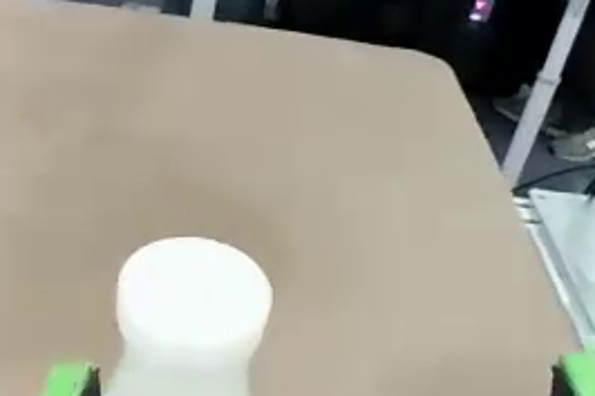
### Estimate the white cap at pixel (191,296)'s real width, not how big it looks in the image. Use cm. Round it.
about 5 cm

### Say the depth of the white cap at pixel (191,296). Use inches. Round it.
about 10 in

